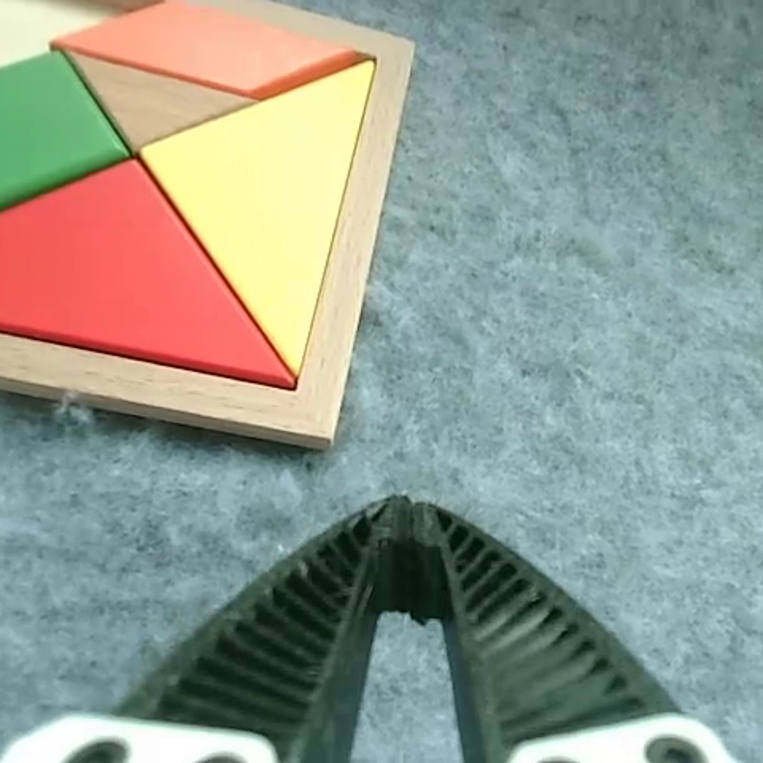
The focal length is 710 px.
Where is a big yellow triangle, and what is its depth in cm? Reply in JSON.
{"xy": [255, 178], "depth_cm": 17.6}
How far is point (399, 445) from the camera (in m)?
0.168
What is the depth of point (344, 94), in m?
0.192
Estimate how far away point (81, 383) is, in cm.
14.9
